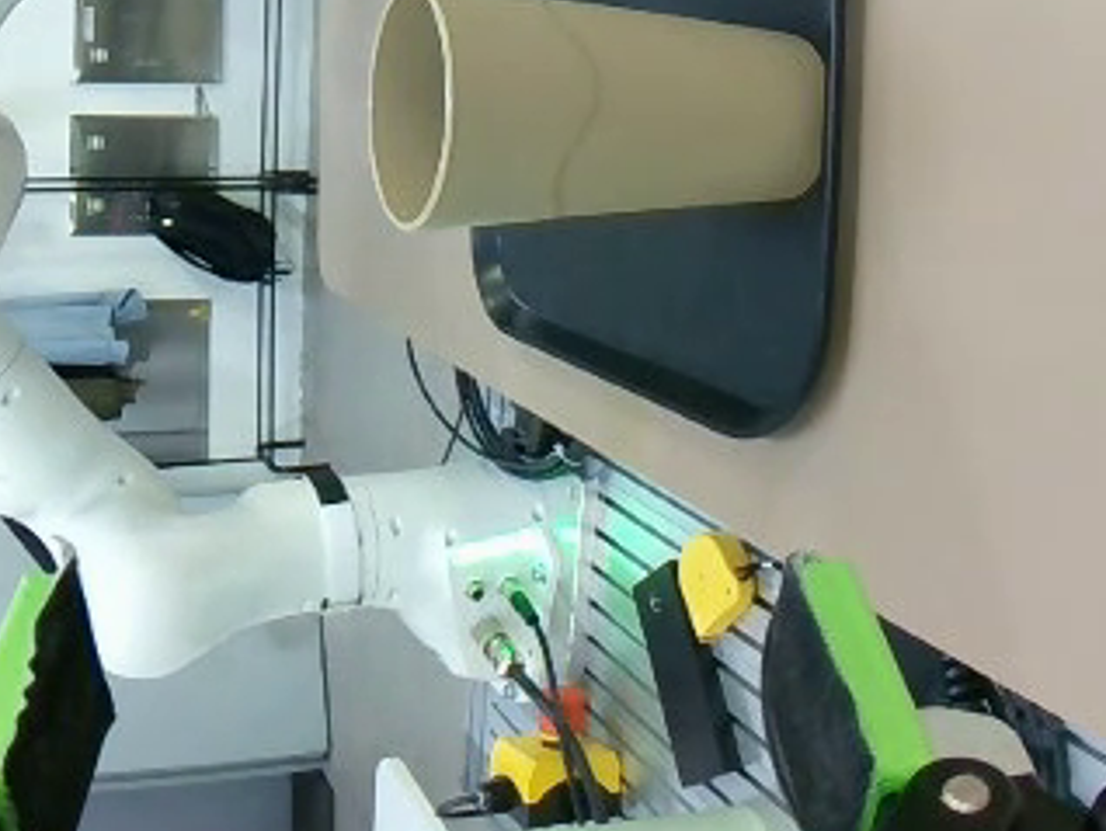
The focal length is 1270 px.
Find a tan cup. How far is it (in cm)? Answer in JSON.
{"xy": [523, 106], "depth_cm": 39.8}
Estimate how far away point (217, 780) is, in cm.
446.6
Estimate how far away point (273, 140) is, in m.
4.223
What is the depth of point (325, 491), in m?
0.980
